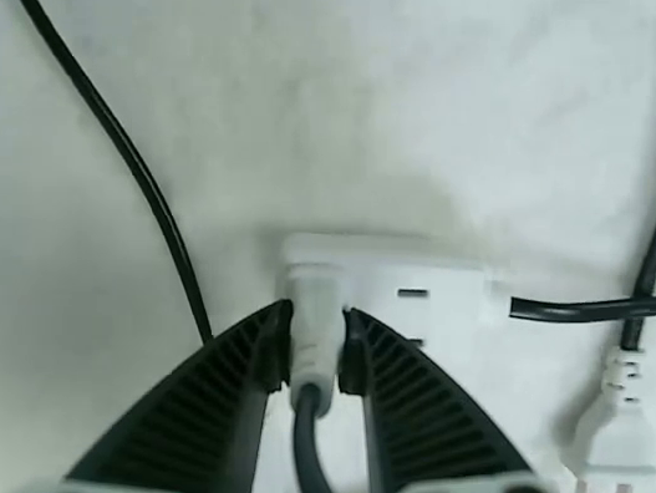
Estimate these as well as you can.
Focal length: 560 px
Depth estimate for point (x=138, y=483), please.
81 mm

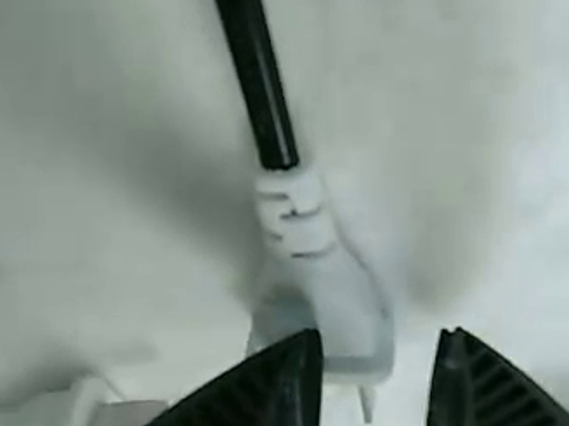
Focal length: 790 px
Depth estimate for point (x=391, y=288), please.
125 mm

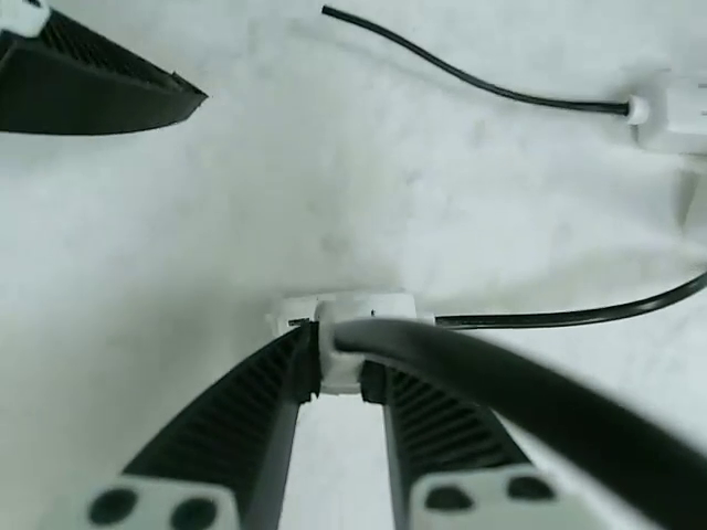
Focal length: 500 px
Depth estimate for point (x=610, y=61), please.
221 mm

